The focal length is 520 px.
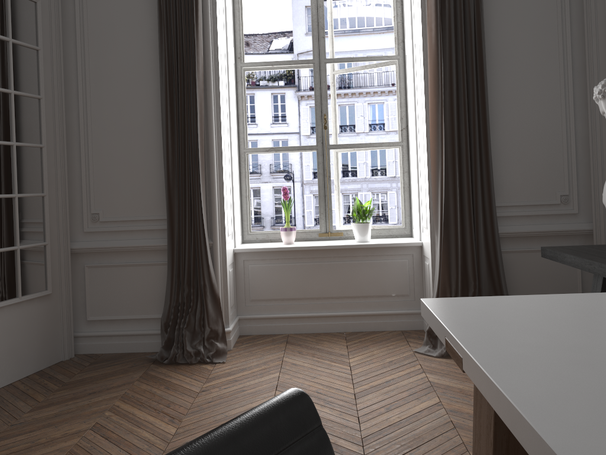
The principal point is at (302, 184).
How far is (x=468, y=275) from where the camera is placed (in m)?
3.61

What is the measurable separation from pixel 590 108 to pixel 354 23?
14.0ft

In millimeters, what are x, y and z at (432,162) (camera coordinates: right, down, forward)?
(909, -160, 3660)

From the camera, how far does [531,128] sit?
12.3 ft

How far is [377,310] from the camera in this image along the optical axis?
4.12 meters

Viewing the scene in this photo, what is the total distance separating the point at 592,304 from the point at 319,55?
3.28 m

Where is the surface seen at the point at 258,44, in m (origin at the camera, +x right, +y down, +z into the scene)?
(-0.63, -1.97, 7.32)

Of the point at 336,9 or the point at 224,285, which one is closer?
the point at 224,285

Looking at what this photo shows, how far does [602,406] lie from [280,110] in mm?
6632

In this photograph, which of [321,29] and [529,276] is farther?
[321,29]

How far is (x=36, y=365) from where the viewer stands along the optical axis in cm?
346

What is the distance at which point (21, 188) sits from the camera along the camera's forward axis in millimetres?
3402

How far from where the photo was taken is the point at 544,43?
374cm

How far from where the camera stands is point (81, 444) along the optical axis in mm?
2427

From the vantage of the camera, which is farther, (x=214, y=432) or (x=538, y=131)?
(x=538, y=131)

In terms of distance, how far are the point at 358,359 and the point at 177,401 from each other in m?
1.21

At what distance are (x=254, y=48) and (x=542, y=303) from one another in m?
6.25

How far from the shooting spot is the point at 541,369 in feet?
3.59

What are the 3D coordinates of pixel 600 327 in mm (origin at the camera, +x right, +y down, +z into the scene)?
(788, 377, 1386)

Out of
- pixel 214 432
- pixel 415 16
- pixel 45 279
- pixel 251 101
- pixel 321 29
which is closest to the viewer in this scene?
pixel 214 432

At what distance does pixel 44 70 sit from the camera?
3630mm

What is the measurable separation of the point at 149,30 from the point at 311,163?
12.5 feet

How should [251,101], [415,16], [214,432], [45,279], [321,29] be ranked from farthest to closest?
[251,101]
[321,29]
[415,16]
[45,279]
[214,432]
